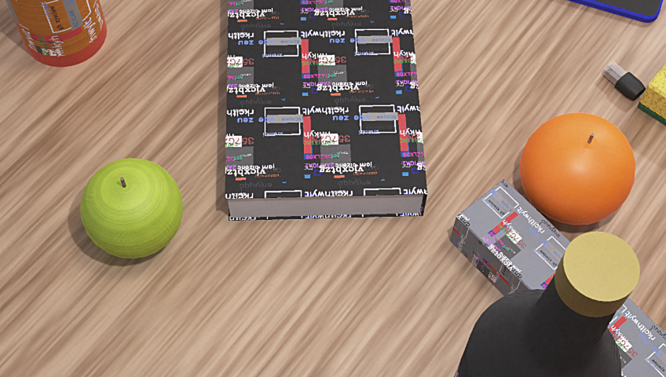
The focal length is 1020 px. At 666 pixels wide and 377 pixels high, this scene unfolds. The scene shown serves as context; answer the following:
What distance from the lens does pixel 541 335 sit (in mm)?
446

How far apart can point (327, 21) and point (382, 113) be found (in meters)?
0.093

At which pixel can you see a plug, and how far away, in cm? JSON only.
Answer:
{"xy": [623, 81], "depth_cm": 79.0}

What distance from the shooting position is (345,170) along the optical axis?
723 mm

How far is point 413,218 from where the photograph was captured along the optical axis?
2.444 feet

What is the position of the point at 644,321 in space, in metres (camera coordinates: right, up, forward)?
(0.204, -0.087, 0.666)

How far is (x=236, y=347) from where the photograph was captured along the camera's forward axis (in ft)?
2.285

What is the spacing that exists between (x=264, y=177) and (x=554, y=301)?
0.335 meters

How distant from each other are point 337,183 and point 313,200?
2.1 centimetres

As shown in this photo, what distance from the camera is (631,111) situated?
79.2 centimetres

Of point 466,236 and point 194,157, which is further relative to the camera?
point 194,157

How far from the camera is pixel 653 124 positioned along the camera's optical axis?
787 millimetres

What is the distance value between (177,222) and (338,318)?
0.130 m

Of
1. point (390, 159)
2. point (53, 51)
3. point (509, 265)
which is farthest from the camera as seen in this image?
point (53, 51)

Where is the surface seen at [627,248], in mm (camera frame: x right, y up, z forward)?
(117, -24, 403)

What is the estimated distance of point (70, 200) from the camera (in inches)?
29.46

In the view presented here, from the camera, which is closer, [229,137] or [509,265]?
[509,265]

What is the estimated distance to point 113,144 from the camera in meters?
0.772
